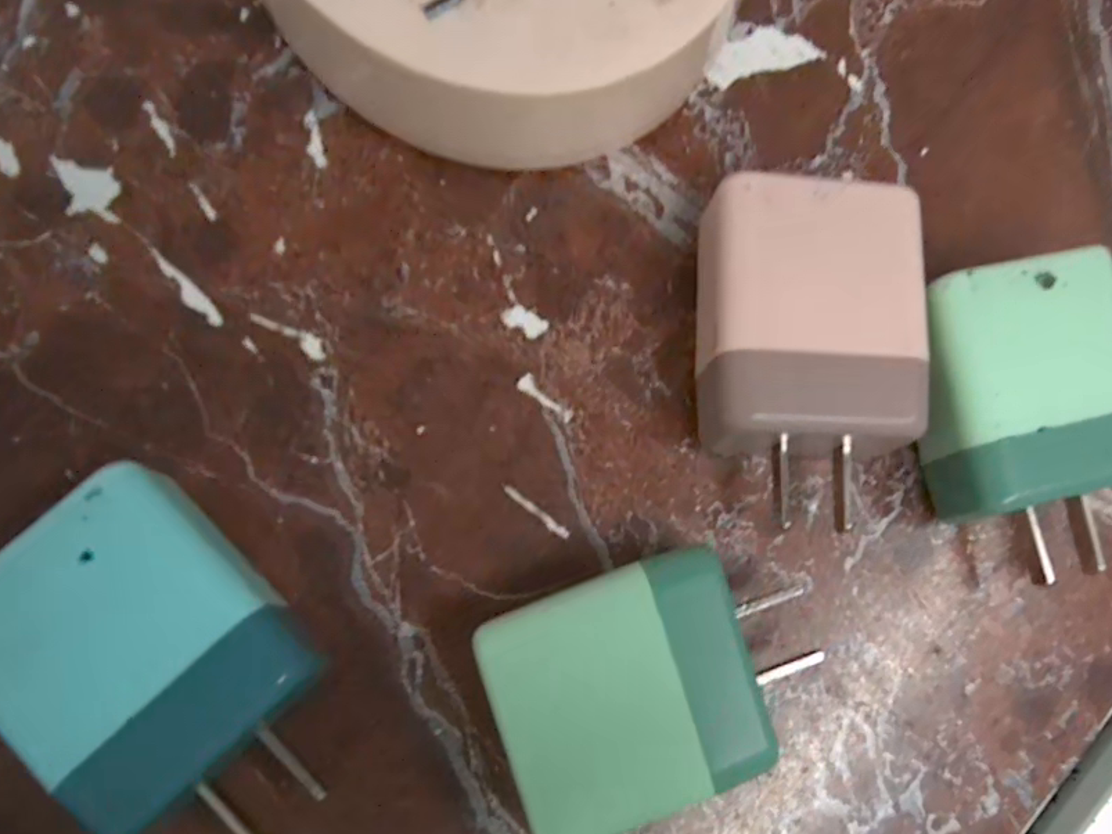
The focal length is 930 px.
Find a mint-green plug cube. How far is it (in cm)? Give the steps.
Pixel: (1037, 432)
Edge pixels: (996, 265), (1052, 501)
Span in pixels = √((1052 − 996)² + (501 − 265)²) = 243 px
Physical span ≈ 4.4 cm
Distance = focal length × physical span ÷ span in pixels = 930 × 4.4 ÷ 243 = 16.8 cm
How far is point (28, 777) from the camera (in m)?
0.17
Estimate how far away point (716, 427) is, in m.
0.18
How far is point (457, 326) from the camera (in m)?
0.18
